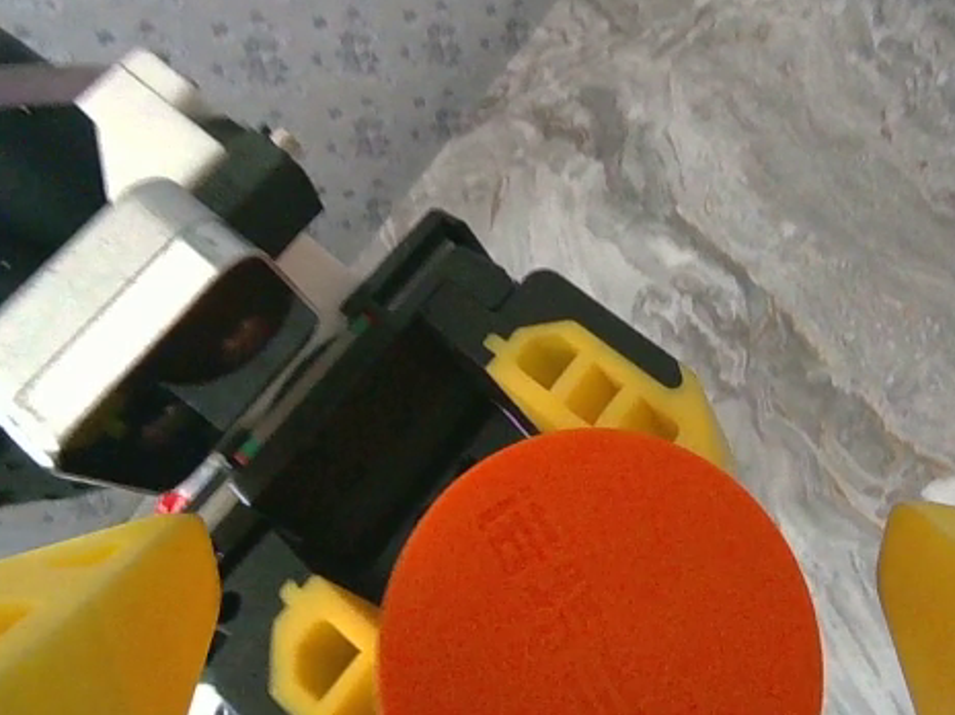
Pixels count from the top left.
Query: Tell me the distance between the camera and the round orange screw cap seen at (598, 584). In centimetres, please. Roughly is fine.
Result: 9
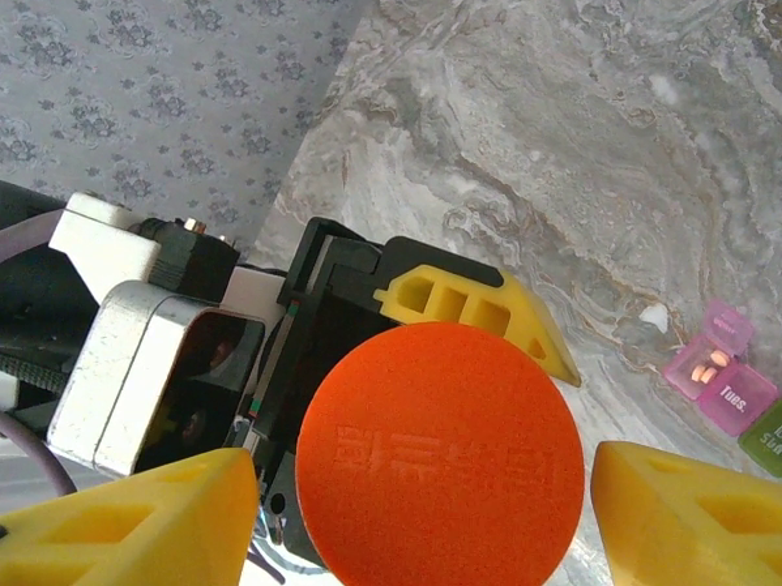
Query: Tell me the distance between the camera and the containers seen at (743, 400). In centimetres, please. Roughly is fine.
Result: 31
